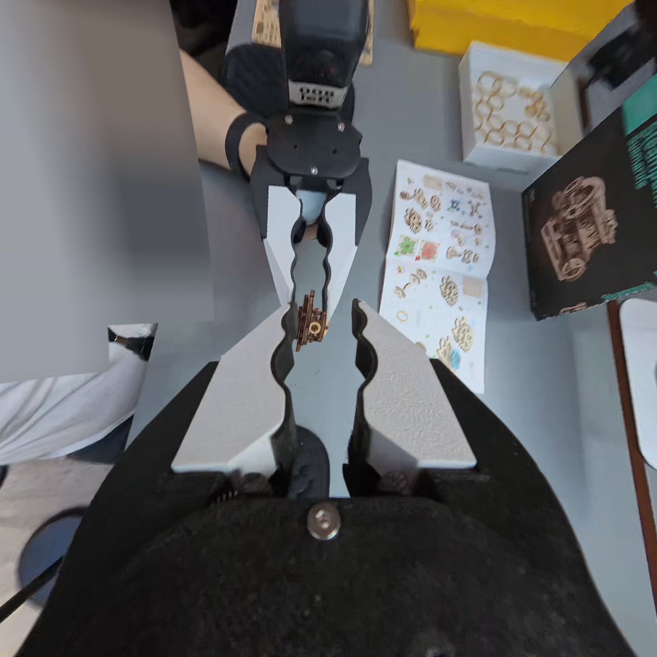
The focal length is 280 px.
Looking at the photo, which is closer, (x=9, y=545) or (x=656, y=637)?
(x=656, y=637)

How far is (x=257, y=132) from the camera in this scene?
0.275 m

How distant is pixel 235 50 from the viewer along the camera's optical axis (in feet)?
1.210

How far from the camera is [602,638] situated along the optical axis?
4.1 centimetres

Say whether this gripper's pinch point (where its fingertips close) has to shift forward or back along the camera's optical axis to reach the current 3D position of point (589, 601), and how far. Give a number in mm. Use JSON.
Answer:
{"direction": "back", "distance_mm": 109}

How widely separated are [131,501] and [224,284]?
0.290 m

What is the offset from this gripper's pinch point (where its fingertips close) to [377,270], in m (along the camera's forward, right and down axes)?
(0.201, 0.065, -0.061)

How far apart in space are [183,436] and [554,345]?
0.448 meters

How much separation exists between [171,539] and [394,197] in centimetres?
40.3

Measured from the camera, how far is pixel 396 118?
41.0 centimetres

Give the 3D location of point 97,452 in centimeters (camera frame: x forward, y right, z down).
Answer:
(41.5, -34.8, 18.6)

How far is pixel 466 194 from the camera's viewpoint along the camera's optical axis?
1.287 feet

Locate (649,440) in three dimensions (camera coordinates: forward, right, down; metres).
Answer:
(0.349, 0.406, 0.142)

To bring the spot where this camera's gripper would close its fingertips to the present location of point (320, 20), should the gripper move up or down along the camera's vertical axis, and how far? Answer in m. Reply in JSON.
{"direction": "up", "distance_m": 0.135}

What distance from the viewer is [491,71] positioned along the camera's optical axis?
0.452m

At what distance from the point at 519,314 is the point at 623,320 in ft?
0.518

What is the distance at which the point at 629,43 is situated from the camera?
18.83 inches

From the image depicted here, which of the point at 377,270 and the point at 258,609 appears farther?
the point at 377,270

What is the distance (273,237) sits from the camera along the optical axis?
208 mm

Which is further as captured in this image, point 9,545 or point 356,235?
point 9,545

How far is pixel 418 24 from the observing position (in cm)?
41.2

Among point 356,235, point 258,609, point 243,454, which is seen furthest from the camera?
point 356,235

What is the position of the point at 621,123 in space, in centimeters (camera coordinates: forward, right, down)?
(28.3, 30.1, -21.0)

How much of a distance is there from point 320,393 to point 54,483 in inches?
41.52

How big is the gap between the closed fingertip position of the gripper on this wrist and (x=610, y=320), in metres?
0.462

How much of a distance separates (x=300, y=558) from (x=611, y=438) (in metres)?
0.480

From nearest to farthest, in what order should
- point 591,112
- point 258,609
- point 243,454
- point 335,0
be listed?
point 258,609 < point 243,454 < point 335,0 < point 591,112
